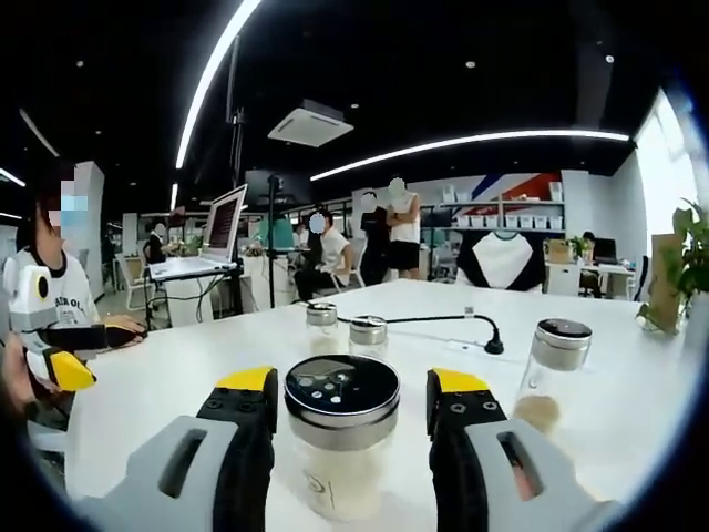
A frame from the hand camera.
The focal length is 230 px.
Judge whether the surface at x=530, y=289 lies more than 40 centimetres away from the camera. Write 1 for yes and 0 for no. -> 1
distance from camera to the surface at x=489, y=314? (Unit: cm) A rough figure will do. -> Estimated at 53 centimetres.
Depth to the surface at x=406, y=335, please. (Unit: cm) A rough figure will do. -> The surface at x=406, y=335 sits about 44 centimetres away.
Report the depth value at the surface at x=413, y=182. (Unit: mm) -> Roughly 5129 millimetres from the viewpoint.
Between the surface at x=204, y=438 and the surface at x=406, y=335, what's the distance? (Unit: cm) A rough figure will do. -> The distance is about 44 centimetres.
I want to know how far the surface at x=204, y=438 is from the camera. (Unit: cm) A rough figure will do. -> Maybe 4 centimetres.
